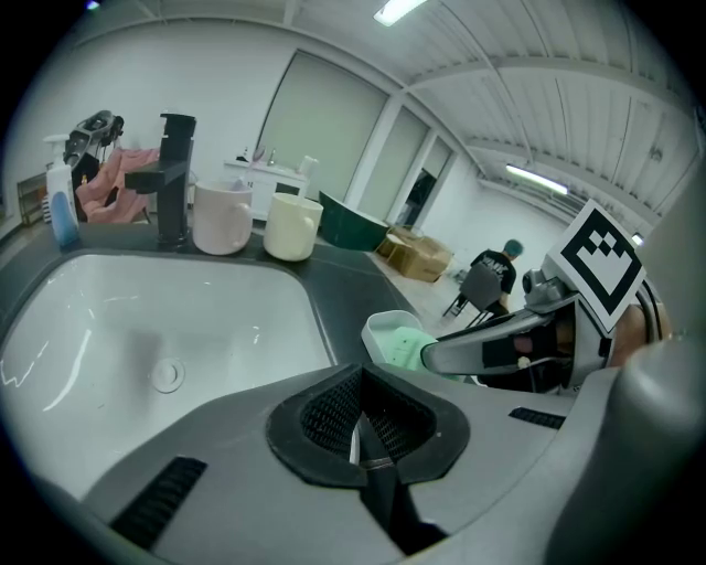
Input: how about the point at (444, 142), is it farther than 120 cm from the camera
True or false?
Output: True.
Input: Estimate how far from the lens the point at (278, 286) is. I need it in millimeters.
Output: 213 mm.
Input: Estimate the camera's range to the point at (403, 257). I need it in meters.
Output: 2.543 m.
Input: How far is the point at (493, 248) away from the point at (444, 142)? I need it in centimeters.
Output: 271.7 cm.
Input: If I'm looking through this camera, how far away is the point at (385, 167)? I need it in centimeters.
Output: 261.6 cm.
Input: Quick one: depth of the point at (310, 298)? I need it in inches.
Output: 8.5 in.
